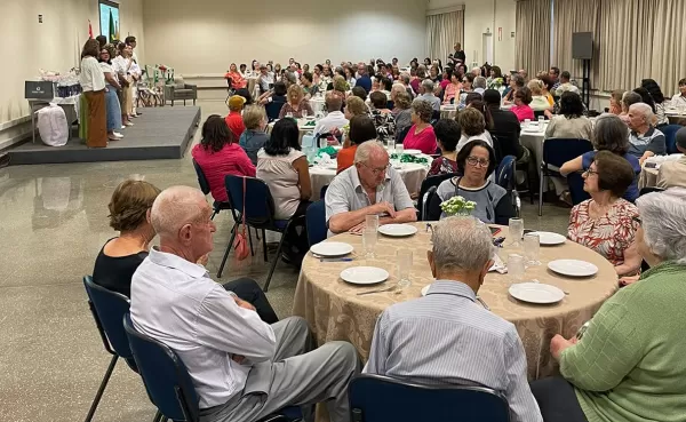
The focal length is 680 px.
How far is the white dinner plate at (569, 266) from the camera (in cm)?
296.9
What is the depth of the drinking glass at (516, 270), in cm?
283.4
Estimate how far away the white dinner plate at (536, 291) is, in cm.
267.4
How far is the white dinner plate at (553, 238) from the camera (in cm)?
339.6
